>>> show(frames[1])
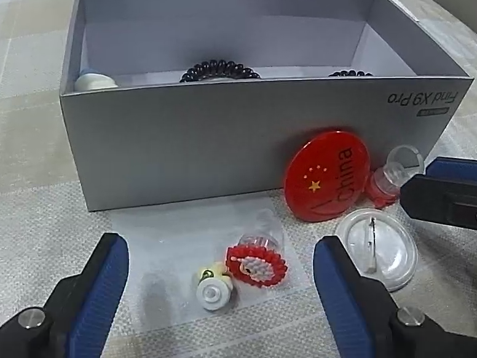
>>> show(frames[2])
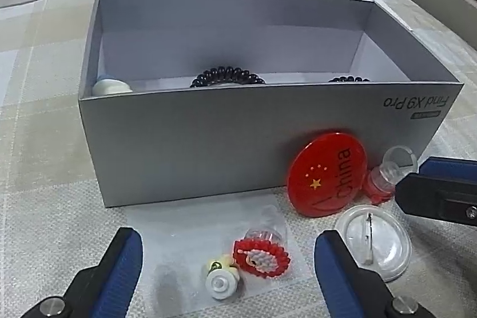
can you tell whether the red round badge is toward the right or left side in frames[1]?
right
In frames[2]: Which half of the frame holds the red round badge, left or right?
right
